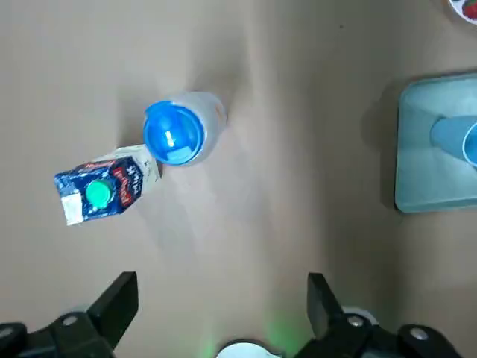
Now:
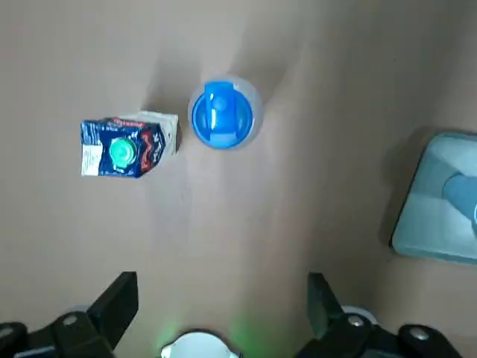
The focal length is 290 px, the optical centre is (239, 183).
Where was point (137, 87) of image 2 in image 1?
[106, 127]
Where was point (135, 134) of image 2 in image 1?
[106, 173]
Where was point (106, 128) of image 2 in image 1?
[77, 176]
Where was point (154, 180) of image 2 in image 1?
[149, 209]
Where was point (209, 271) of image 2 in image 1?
[227, 281]
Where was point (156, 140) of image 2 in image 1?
[132, 172]
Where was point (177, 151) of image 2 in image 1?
[161, 175]
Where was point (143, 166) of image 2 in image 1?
[124, 201]
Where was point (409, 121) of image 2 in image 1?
[375, 82]
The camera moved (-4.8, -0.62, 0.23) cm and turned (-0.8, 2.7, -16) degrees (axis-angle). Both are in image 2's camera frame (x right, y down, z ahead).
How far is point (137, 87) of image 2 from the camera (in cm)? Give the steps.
Same point in image 1: (106, 127)
Lens distortion: small
With the camera's turn undone = (106, 127) rotated by (0.8, -2.7, 16) degrees = (111, 84)
Shift in x = 111 - 137 = -26 px
Pixels from centre = 111 - 239 = -128 px
Depth = (focal length × move right - pixels from centre × move ahead) / shift = (290 × (-4.8) - (-128) × 0.23) / (-26) = (-1392 - (-29.44)) / (-26) = -1362.56 / (-26) = 52.4 cm
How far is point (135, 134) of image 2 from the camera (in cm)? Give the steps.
Same point in image 1: (106, 173)
Lens distortion: small
With the camera's turn undone = (106, 173) rotated by (0.8, -2.7, 16) degrees = (98, 130)
Shift in x = 98 - 135 = -37 px
Pixels from centre = 98 - 239 = -141 px
Depth = (focal length × move right - pixels from centre × move ahead) / shift = (290 × (-4.8) - (-141) × 0.23) / (-37) = (-1392 - (-32.43)) / (-37) = -1359.57 / (-37) = 36.7 cm
